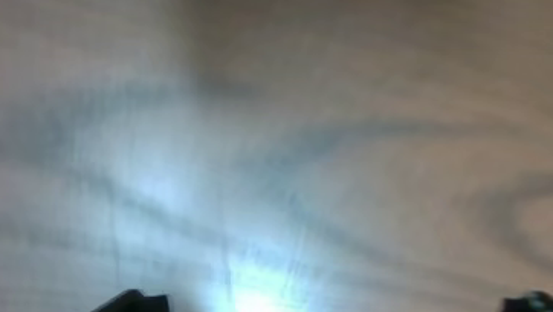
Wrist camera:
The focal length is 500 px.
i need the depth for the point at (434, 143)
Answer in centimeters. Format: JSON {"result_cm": 21.8}
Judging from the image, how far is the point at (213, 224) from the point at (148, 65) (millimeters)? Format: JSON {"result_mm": 71}
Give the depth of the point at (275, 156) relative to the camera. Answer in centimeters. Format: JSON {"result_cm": 21.4}
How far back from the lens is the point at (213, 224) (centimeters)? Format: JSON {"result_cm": 21.9}
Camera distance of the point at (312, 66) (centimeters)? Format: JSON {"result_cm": 20.5}
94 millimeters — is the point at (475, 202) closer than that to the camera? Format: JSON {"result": false}
